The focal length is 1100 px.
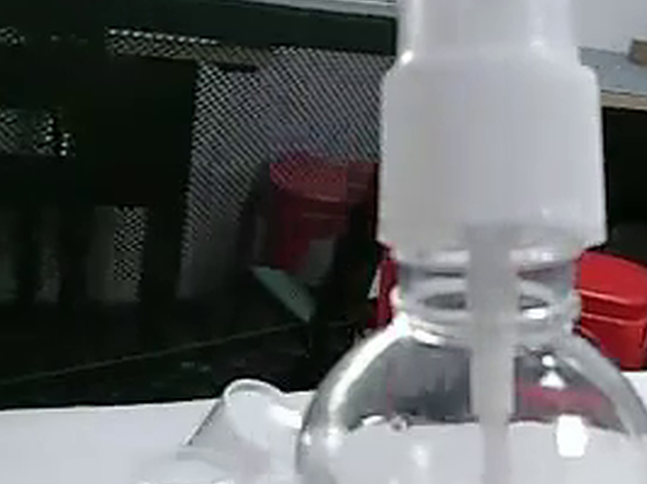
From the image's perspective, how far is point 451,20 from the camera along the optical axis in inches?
3.83

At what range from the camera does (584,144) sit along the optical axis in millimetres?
99

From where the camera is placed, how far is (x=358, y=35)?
0.61 meters

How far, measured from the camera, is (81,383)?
2.098 feet

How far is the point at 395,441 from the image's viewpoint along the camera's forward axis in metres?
0.10

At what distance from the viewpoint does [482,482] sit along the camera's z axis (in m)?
0.10

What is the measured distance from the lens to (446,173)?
98mm

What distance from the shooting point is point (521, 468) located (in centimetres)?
10.2

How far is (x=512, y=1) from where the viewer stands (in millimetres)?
96
